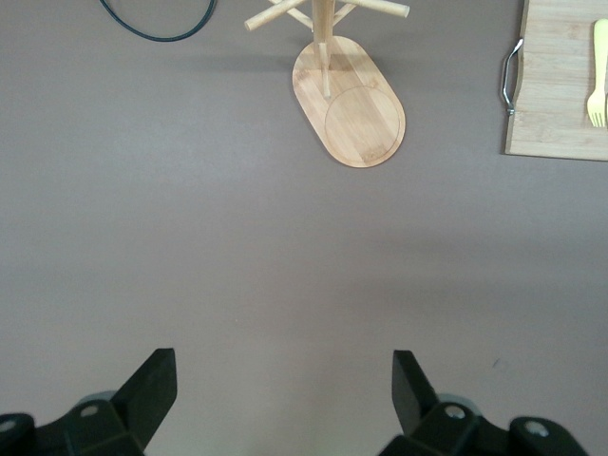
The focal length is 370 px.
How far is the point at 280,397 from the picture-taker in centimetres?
65.7

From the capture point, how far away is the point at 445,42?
1.903 feet

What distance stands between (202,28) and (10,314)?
0.598 metres

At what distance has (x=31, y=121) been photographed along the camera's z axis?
1.999 feet

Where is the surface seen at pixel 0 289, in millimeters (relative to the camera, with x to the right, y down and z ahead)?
(-541, 101, 645)

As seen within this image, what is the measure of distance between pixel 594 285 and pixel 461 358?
0.255 metres

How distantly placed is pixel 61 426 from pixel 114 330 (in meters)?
0.623

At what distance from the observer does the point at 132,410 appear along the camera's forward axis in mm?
115

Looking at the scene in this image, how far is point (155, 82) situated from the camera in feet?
1.961

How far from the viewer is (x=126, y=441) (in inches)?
3.33

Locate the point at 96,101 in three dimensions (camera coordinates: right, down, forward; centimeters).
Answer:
(-34.8, -21.7, 60.3)

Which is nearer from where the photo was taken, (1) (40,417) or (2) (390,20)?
(2) (390,20)

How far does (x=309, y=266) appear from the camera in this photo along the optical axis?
628mm

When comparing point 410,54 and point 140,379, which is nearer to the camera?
point 140,379

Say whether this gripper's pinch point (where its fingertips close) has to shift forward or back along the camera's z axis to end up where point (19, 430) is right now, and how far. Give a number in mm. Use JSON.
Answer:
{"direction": "back", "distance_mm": 70}

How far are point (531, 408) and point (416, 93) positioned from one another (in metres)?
0.583

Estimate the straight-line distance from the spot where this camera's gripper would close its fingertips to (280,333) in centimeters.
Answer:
49.4

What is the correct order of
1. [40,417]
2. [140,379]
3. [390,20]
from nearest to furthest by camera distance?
[140,379]
[390,20]
[40,417]

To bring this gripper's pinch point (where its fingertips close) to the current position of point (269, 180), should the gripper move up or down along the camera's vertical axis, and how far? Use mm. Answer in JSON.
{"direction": "up", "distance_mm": 149}

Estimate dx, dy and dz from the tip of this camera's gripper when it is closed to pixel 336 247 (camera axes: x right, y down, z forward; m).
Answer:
(0.061, -0.037, 0.459)

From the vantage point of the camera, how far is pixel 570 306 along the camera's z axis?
625 mm

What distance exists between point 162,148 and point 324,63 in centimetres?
29.5

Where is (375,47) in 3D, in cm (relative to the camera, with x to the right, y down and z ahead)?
(11.0, -29.6, 58.4)

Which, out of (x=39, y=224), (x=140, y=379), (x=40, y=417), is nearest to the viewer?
(x=140, y=379)

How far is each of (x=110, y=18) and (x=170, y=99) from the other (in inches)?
6.18

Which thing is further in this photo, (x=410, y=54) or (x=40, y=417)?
(x=40, y=417)

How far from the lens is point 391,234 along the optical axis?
0.618 m
